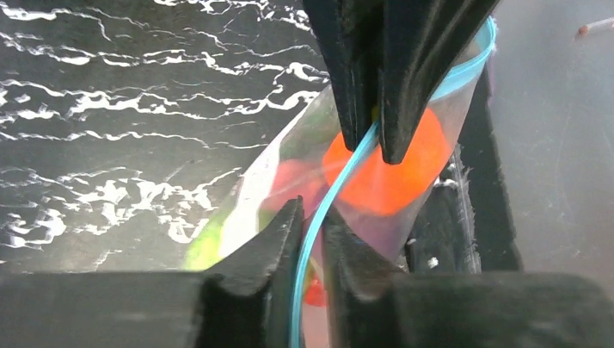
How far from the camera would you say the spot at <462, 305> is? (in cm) 3.2cm.
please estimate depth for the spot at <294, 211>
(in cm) 13.4cm.
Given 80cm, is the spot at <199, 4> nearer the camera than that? Yes.
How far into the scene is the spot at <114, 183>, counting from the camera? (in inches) 14.0in.
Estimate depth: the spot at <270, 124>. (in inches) 15.8in.
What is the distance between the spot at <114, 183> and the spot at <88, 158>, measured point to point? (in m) 0.037m.
